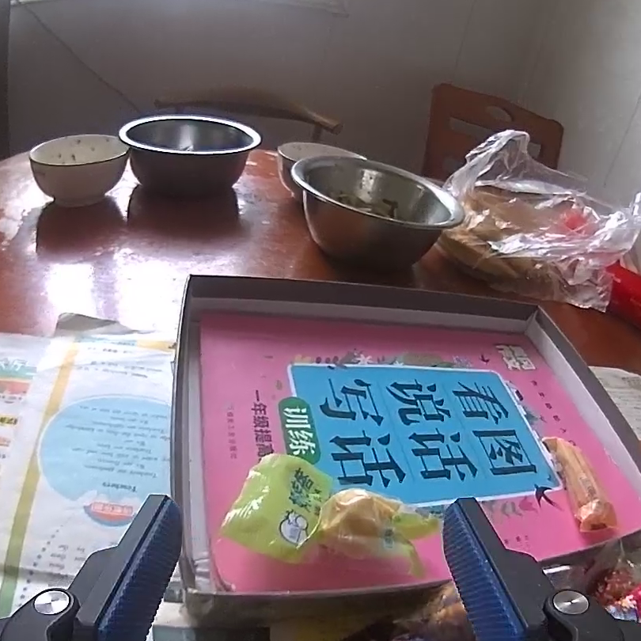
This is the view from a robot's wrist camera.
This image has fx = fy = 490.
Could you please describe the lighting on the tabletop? Natural light with bright glare
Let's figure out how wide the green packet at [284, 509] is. The real-world width of the green packet at [284, 509] is close to 3.8 centimetres.
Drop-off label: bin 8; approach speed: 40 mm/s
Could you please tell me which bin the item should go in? The item should go in bin 8.
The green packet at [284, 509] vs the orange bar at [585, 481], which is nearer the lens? Measured from the camera, the closer of the green packet at [284, 509] and the orange bar at [585, 481] is the green packet.
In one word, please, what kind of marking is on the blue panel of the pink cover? Characters
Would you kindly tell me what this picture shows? A gripper is held over a round reddish-brown table with an open shallow box containing a pink book and wrapped snacks, with several bowls and a clear plastic bag behind it.
